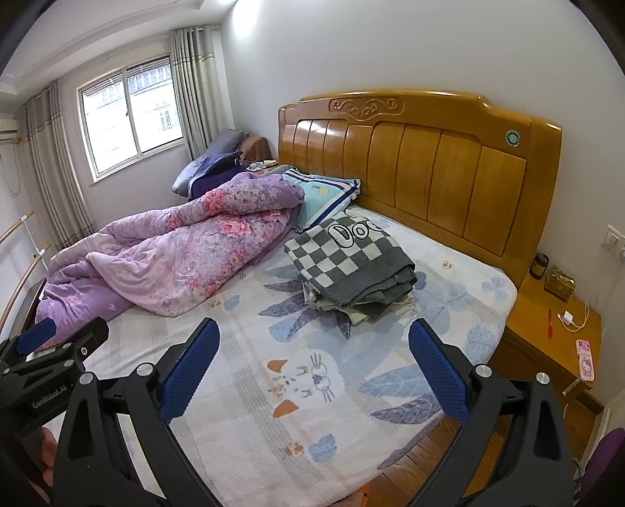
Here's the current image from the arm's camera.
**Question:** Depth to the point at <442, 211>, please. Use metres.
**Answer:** approx. 0.84 meters

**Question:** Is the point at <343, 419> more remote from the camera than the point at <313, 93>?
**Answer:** no

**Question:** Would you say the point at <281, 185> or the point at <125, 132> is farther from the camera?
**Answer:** the point at <125, 132>

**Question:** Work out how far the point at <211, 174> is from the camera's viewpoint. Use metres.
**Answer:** approx. 1.99 meters

